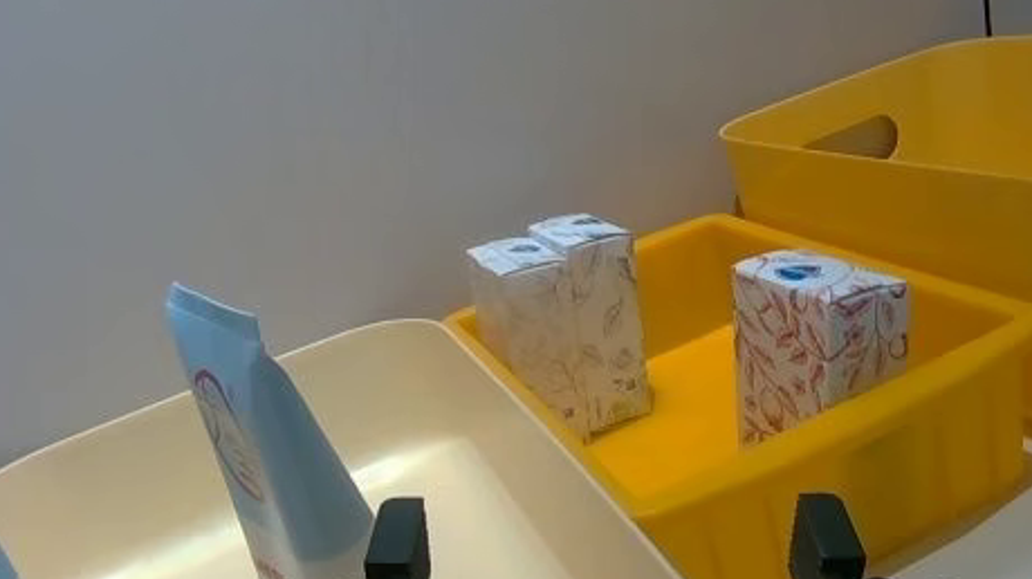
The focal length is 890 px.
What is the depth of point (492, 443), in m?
0.411
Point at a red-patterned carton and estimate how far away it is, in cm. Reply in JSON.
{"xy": [819, 322], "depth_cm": 29.8}
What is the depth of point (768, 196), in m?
0.471
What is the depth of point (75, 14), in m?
0.386
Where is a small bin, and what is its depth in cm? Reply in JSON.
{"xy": [925, 447], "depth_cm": 31.1}
